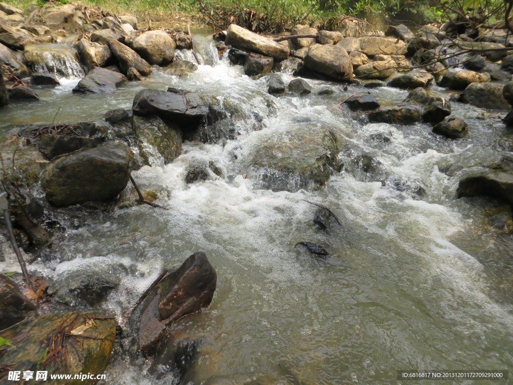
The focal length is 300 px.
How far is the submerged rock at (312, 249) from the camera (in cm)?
338.9
